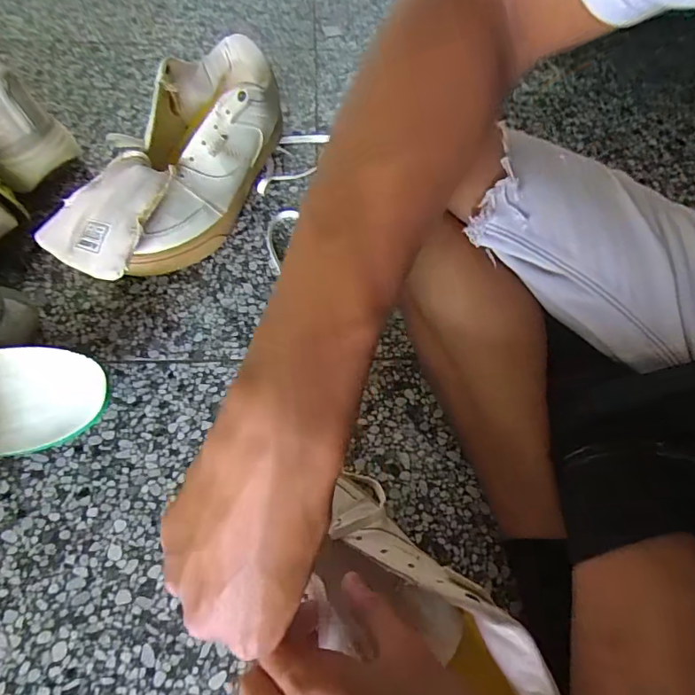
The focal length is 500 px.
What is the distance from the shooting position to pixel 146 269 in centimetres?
47.6

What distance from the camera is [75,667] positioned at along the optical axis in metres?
0.345

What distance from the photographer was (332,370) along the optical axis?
20.2cm

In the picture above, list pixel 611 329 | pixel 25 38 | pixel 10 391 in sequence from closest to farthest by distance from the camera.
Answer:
1. pixel 611 329
2. pixel 10 391
3. pixel 25 38

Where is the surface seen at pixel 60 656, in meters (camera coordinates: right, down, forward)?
(-0.200, 0.215, 0.347)

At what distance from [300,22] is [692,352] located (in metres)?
0.703

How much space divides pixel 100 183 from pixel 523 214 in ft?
1.196

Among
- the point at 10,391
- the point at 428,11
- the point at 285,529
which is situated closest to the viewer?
the point at 285,529

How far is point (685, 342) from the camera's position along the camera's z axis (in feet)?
1.086

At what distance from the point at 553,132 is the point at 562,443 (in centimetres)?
48.1

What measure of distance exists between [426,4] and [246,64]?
38.0 centimetres

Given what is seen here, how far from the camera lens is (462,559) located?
388 mm

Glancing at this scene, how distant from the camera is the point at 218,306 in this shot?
1.610 feet

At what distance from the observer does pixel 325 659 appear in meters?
0.226

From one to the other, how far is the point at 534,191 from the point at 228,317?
29.4 cm

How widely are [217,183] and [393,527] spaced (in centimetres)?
36.6

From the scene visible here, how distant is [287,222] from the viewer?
54.9 centimetres

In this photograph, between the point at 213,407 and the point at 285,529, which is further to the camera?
the point at 213,407

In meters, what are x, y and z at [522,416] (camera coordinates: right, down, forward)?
(0.122, 0.048, 0.347)

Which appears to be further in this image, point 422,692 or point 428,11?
point 428,11

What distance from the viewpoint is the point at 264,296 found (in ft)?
1.636

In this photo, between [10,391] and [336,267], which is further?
[10,391]

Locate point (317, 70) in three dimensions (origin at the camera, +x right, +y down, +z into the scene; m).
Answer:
(-0.041, -0.379, 0.680)
